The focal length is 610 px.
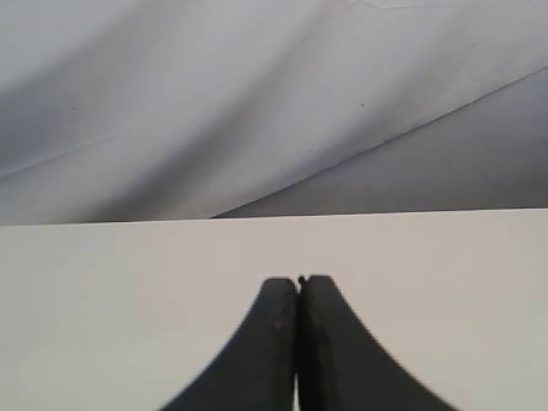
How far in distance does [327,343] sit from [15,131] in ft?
2.996

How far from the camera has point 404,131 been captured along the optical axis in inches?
37.11

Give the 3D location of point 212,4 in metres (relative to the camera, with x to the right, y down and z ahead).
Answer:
(-0.086, -0.285, 0.856)

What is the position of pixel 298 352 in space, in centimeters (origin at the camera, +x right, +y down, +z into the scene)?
(0.4, 2.4, 9.9)

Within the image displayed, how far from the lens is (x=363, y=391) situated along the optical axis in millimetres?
76

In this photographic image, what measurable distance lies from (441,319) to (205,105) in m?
0.522

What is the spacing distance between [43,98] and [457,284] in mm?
642

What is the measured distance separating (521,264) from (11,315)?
47.3 centimetres

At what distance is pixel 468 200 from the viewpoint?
100.3 centimetres

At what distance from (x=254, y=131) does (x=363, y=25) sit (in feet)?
0.736

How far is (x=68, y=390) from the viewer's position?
1.474 feet

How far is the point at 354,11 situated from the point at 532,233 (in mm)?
412

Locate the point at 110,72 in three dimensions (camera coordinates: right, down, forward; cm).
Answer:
(-23.6, -19.3, 88.1)

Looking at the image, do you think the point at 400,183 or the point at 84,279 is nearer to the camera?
the point at 84,279

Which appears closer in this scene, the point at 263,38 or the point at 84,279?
the point at 84,279

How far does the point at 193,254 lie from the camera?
632 mm

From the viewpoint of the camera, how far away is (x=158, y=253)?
637 mm

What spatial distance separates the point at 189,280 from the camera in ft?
1.914

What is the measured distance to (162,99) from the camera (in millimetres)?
897

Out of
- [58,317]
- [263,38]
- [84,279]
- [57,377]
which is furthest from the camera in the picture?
[263,38]

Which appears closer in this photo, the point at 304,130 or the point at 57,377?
the point at 57,377

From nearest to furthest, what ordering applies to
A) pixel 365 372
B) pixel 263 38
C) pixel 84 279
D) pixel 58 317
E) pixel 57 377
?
pixel 365 372, pixel 57 377, pixel 58 317, pixel 84 279, pixel 263 38

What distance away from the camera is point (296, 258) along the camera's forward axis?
618mm
